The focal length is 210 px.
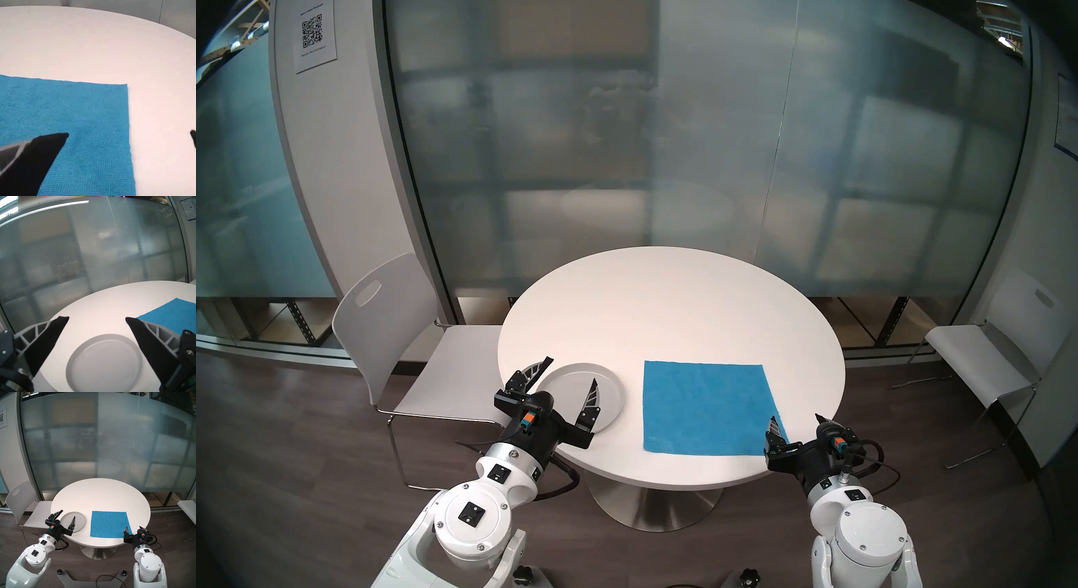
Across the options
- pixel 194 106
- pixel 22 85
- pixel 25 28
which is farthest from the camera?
pixel 25 28

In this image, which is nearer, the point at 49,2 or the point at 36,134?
the point at 36,134

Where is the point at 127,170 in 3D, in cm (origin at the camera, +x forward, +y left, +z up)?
(20.8, -2.8, -7.3)

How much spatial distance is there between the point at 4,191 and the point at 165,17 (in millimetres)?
1033

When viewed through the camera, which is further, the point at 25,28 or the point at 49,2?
the point at 49,2

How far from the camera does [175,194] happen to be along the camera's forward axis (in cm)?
18.7

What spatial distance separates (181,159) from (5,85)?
0.271 m

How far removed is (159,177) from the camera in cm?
20.2

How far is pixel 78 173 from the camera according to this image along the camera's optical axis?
20.4cm

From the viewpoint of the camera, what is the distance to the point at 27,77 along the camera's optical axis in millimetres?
356

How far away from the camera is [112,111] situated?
0.938 ft

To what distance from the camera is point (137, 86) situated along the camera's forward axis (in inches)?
13.63

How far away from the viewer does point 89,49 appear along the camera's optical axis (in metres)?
0.471

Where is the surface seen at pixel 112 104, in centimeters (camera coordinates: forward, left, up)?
(29.9, -1.9, -0.9)

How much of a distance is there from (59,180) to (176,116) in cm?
17.3

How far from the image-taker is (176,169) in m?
0.209

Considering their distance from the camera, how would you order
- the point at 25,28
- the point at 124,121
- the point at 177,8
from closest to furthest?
the point at 124,121 < the point at 25,28 < the point at 177,8

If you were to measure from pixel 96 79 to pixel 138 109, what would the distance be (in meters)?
0.101

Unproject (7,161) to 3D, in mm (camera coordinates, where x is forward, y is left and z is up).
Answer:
(83, 35, -24)

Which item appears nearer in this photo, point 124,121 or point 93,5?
point 124,121

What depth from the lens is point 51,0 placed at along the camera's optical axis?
948 mm

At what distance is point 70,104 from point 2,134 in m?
0.092

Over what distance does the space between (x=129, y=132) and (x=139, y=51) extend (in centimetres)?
27.5
